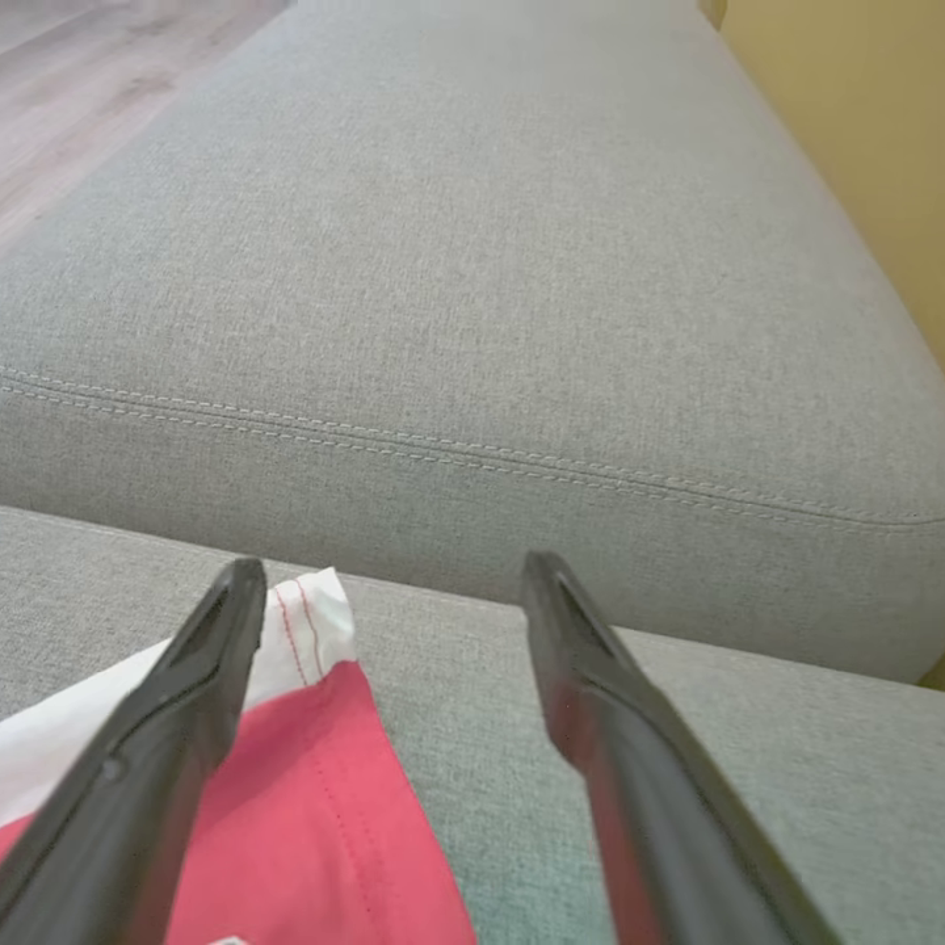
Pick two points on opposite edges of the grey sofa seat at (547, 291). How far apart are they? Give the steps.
Actual size: about 49.5 cm
Edges: (68, 199), (935, 367)
Size in pixels = sqrt((935 - 68)^2 + (367 - 199)^2) = 883 px
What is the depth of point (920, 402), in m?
0.311
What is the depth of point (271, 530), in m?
0.313
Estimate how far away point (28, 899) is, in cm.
5.9
